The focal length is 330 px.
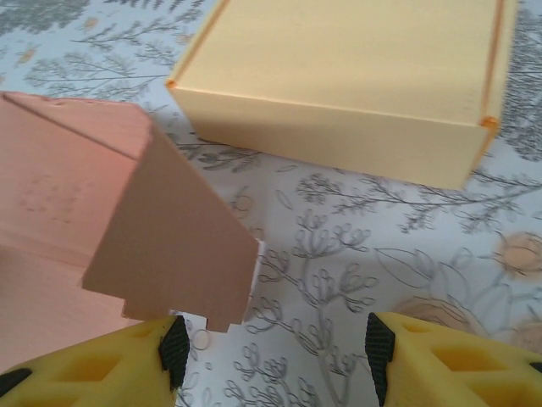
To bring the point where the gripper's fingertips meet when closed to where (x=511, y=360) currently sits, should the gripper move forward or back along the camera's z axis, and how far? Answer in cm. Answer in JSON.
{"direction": "back", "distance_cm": 3.0}

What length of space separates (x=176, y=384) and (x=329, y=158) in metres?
0.121

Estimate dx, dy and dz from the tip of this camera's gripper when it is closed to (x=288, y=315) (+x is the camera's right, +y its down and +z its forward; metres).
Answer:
(0.005, 0.014, 0.053)

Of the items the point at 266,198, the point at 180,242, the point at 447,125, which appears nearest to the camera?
the point at 180,242

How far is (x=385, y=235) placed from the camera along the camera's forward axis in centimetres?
15.3

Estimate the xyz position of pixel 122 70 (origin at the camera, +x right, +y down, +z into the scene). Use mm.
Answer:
(-116, -102, 252)

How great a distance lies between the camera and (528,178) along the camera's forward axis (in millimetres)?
151

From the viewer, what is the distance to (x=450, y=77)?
0.436 feet

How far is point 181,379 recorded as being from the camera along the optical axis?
0.089m

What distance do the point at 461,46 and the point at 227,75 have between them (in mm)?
106

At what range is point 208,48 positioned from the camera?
17.7 cm

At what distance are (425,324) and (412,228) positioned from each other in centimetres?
7.9

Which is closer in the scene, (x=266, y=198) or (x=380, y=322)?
(x=380, y=322)

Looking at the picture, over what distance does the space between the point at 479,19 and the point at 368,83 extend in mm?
59

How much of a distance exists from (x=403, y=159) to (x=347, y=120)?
3.2 cm

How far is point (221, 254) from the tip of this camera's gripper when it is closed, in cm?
3.4

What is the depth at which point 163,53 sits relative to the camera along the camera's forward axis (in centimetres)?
25.1

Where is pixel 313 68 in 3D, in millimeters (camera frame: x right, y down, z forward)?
(19, -62, 153)

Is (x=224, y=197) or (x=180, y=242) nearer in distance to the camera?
(x=180, y=242)

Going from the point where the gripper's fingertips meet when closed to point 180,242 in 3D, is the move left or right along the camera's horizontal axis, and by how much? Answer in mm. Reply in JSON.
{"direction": "left", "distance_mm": 26}

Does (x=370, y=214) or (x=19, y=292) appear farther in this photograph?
(x=19, y=292)

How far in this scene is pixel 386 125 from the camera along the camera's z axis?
13.6 cm

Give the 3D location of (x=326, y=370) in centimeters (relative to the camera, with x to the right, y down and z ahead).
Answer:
(2.1, 6.8, 13.3)

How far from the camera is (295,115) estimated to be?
5.94 inches

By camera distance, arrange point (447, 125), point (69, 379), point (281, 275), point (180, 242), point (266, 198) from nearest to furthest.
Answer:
point (69, 379) → point (180, 242) → point (447, 125) → point (281, 275) → point (266, 198)

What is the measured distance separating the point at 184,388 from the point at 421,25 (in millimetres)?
193

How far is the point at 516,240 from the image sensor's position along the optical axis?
0.460 feet
